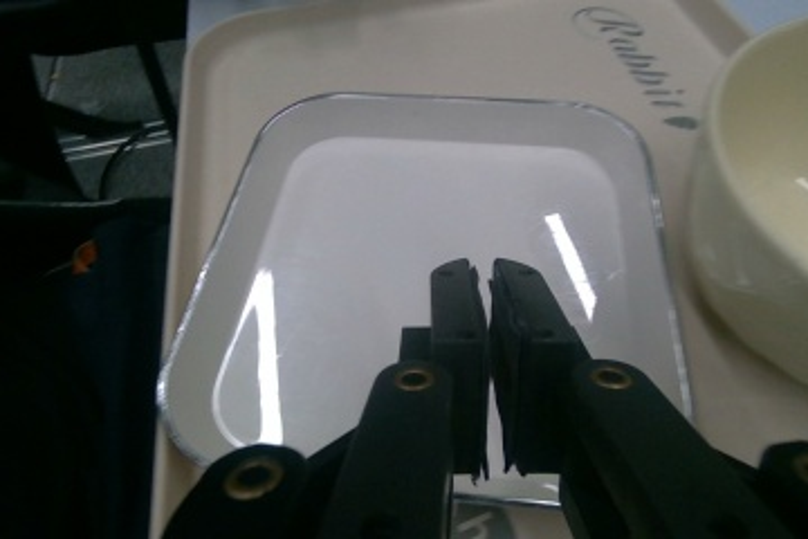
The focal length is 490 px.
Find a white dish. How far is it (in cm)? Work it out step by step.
Position in the image: (396, 185)
Endpoints: (196, 287), (658, 239)
Apparent size = sqrt((658 - 196)**2 + (287 - 239)**2) = 464 px
True size ~ 17.3 cm
Distance = focal length * true size / apparent size = 490 * 17.3 / 464 = 18.3 cm
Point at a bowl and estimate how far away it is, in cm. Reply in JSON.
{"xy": [802, 218], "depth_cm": 18.6}
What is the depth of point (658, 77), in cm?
23.3
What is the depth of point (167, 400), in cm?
14.7
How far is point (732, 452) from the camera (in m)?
0.143
